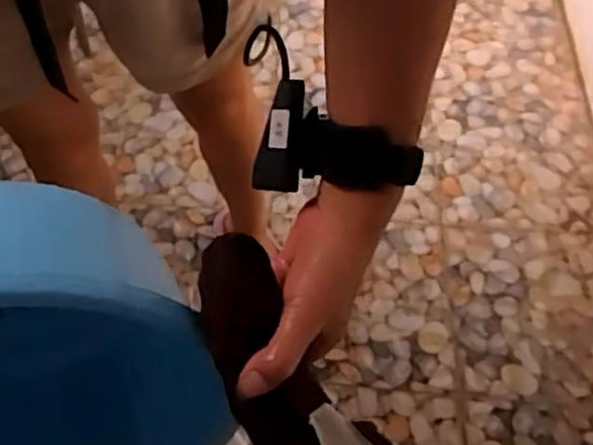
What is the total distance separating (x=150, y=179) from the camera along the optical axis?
135.0cm

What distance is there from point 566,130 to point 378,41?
1.19 meters

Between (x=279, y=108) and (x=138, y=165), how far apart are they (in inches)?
38.23

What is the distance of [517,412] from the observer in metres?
1.20

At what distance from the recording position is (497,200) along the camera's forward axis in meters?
1.39

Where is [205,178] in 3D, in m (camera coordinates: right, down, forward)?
(-0.184, -0.088, 1.374)

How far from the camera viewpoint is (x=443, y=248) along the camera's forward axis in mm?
1331

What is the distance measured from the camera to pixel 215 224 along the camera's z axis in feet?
4.32

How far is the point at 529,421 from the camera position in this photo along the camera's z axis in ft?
3.92

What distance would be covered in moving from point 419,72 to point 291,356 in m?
0.18

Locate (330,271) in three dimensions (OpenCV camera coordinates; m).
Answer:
(0.017, 0.028, 0.428)

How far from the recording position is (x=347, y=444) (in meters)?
0.41

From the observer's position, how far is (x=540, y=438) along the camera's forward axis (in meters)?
1.18

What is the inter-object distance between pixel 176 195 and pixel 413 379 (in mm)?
530

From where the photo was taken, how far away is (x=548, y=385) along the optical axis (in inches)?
47.90

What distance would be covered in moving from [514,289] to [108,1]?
96.2 centimetres

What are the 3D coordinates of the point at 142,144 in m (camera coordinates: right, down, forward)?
(-0.313, -0.157, 1.387)

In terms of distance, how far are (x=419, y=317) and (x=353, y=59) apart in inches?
35.54
